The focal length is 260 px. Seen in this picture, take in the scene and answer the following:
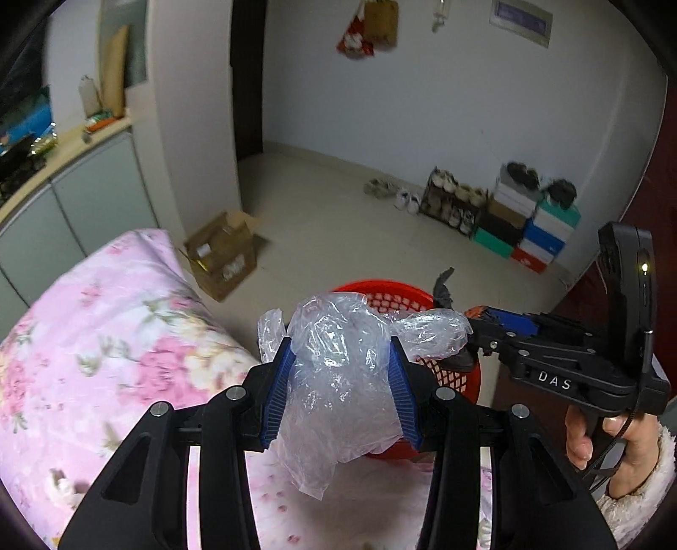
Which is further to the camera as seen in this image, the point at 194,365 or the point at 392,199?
the point at 392,199

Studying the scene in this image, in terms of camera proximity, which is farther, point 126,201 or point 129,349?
point 126,201

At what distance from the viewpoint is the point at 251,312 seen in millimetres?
1040

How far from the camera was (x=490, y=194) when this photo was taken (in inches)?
59.07

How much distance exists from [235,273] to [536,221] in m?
1.716

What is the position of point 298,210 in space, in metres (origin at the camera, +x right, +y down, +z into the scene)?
(-0.238, -0.430, 1.537)

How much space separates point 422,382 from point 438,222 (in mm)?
1714

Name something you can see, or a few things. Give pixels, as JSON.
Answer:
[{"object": "floral bedspread", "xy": [106, 339]}, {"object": "clear plastic bag", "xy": [339, 372]}]

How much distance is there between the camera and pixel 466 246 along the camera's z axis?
4.902 ft

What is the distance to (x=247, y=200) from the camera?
1.573 m

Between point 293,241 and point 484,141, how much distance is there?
4.430ft

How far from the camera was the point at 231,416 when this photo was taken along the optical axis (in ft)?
0.211

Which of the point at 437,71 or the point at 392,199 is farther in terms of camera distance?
the point at 392,199

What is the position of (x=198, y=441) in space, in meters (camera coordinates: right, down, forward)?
(-0.043, 0.049, 0.061)

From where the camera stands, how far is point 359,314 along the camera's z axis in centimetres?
13.5

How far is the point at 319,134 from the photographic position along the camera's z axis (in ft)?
6.113

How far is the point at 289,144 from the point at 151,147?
5.273 ft

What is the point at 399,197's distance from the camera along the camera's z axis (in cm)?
164.0
